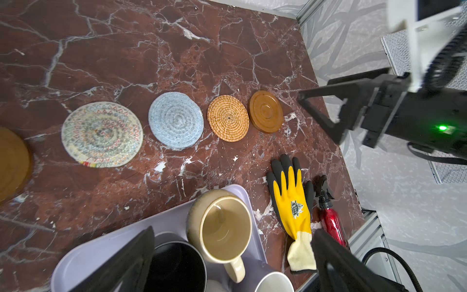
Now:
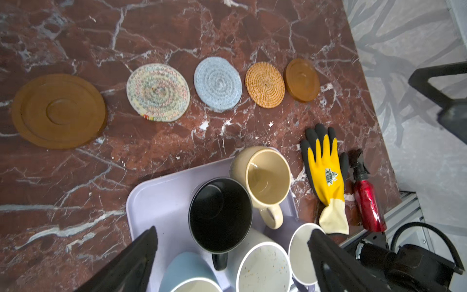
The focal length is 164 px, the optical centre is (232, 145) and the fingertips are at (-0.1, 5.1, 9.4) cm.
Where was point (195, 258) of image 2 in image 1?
out of view
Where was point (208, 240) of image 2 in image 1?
out of view
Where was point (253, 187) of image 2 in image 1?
[214, 235]
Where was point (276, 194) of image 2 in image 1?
[237, 244]
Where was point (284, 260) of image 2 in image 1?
out of view
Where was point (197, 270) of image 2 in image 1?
out of view
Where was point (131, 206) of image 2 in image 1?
[60, 278]
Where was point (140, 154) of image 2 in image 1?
[78, 209]
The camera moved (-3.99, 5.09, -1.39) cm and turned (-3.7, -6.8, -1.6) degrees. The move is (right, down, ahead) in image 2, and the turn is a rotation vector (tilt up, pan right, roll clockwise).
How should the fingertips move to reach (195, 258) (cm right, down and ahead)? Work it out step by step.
Match in image 1: out of view, so can't triangulate
Depth by eye ≈ 25.7 cm
Right of the camera ≈ -5.8 cm
Down from the camera ≈ 16.5 cm
Offset = (right, down, depth) - fingertips = (-5.8, 16.5, 25.7) - (-0.1, 5.1, 9.4) = (-5.7, 11.4, 16.3) cm
Between the fingers? no
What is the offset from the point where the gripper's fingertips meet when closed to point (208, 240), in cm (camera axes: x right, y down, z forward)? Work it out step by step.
Match in image 1: out of view, so can't triangulate
Depth by eye ≈ 22.8 cm
Right of the camera ≈ -3.4 cm
Down from the camera ≈ 12.3 cm
Offset = (right, down, depth) - fingertips = (-3.4, 12.3, 22.8) - (-0.1, 5.1, 9.4) = (-3.3, 7.2, 13.4) cm
Between the fingers? no
